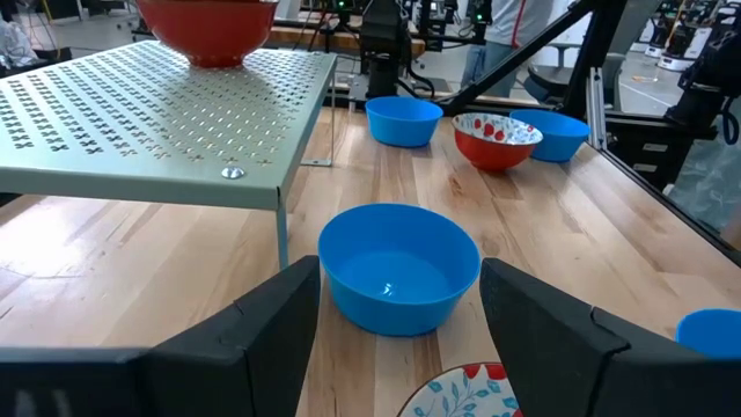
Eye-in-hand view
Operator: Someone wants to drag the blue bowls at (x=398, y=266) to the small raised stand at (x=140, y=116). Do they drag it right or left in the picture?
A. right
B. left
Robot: B
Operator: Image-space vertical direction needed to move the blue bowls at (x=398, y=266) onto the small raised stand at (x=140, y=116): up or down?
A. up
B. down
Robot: A
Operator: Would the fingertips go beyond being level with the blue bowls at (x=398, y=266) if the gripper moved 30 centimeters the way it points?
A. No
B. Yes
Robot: B
